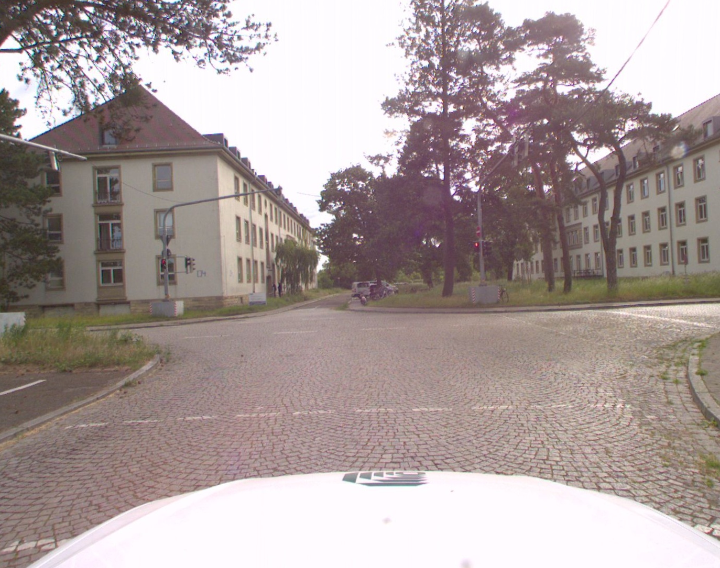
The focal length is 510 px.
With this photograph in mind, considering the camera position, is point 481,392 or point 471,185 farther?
point 471,185

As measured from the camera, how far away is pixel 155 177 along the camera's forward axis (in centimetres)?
3868

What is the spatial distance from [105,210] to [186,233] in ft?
20.8

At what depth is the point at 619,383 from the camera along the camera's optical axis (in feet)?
23.3

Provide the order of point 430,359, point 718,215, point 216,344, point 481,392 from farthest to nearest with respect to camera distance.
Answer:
point 718,215, point 216,344, point 430,359, point 481,392

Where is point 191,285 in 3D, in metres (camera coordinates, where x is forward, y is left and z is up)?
(38.49, 12.58, -0.10)

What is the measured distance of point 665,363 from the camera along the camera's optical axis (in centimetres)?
873

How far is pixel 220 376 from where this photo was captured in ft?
30.1

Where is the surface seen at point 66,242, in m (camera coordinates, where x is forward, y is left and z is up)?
(38.70, 21.84, 3.11)

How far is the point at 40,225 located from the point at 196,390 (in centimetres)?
3784

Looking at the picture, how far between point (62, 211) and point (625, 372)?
4114 centimetres

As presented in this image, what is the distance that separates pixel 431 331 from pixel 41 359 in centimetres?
986

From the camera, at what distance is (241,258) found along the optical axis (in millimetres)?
44262

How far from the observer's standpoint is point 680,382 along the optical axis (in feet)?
23.6

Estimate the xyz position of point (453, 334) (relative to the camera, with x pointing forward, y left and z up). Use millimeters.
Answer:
(14165, -2614, -1403)

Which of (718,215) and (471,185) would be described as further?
(718,215)

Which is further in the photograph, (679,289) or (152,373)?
(679,289)

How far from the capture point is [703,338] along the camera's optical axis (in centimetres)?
1052

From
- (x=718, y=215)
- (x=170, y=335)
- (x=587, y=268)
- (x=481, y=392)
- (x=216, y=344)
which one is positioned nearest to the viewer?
(x=481, y=392)

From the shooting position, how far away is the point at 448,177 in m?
34.6

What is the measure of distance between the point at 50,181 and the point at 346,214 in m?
24.3

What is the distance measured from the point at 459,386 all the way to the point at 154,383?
5217 millimetres

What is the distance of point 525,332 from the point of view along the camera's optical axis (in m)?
13.9
